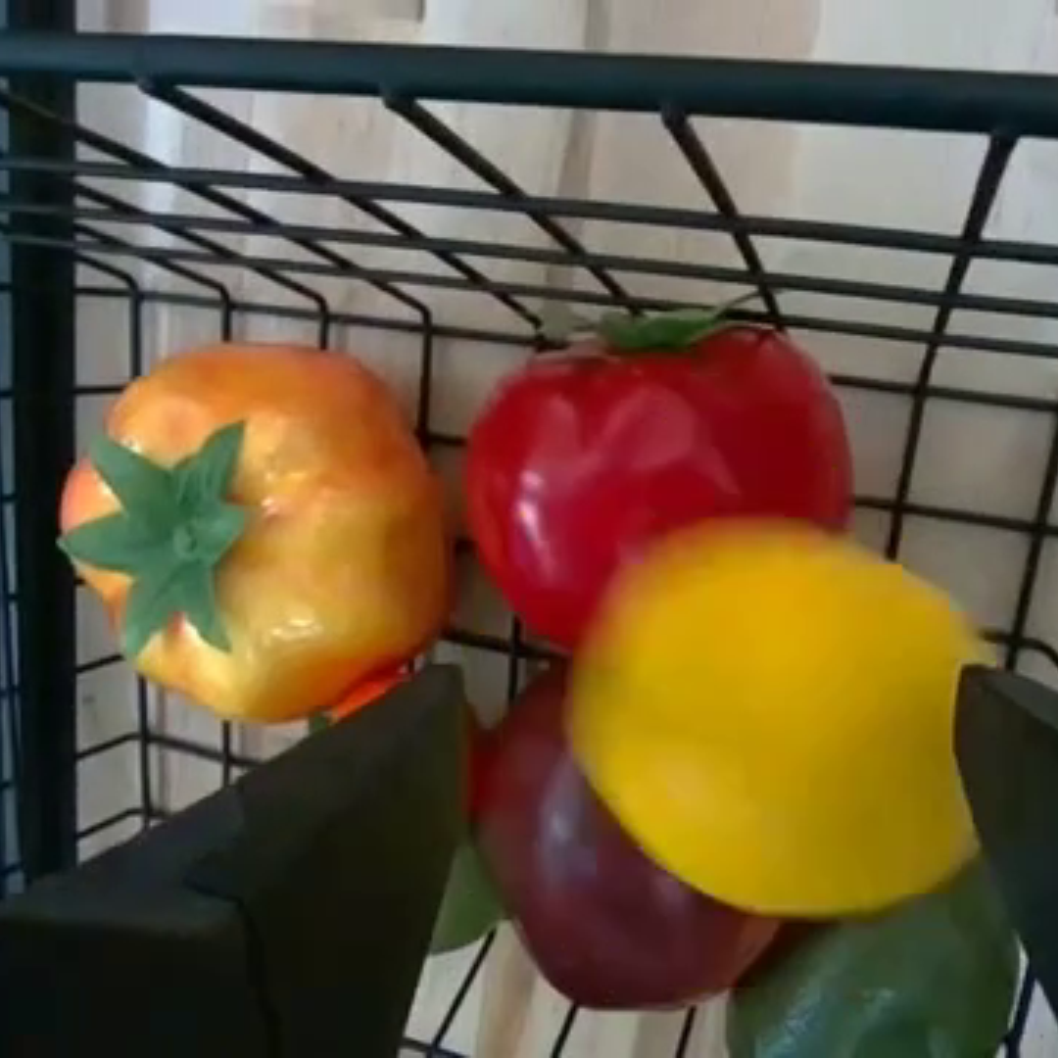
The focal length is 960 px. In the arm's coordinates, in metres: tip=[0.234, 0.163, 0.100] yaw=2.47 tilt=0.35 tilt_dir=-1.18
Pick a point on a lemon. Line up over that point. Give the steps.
Lemon: pixel (774, 715)
Going straight down, the gripper lands at: (748, 656)
Offset right in the picture ~ 0.004 m
Offset up in the picture ~ -0.007 m
Picture right, in the arm's axes = (cos(yaw), sin(yaw)) = (cos(2.47), sin(2.47)) = (-0.783, 0.622)
Picture up, in the arm's axes = (-sin(yaw), cos(yaw)) = (-0.622, -0.783)
Move = offset right * picture right + offset up * picture up = 0.004 * (-0.783, 0.622) + (-0.007) * (-0.622, -0.783) = (0.001, 0.008) m
New position = tip + move = (0.234, 0.163) + (0.001, 0.008) = (0.235, 0.171) m
Length of the move = sqrt(0.001**2 + 0.008**2) = 0.008 m
Lined up before the move (within 0.02 m)? 0.008 < 0.02, so yes
